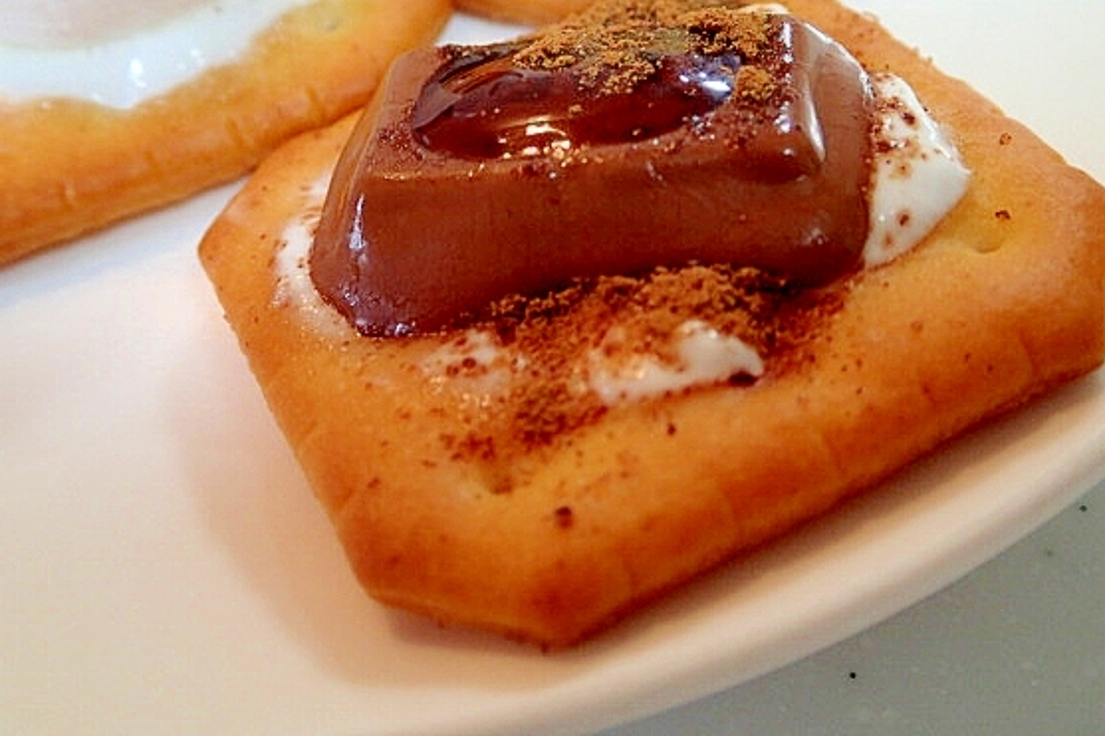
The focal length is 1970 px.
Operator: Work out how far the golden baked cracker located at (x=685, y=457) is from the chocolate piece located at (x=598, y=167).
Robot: 1.8 cm or so.
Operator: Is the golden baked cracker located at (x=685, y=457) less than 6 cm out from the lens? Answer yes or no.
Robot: no
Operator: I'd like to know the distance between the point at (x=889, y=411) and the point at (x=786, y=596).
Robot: ~1.2 cm
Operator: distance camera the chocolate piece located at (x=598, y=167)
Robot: About 11.4 cm.
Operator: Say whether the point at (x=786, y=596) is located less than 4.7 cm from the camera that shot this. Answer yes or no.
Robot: no
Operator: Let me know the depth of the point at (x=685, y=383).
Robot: 11.2 cm or so.
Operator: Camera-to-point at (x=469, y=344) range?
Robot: 11.6 cm or so.
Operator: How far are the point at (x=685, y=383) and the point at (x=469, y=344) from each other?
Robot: Around 1.3 cm.
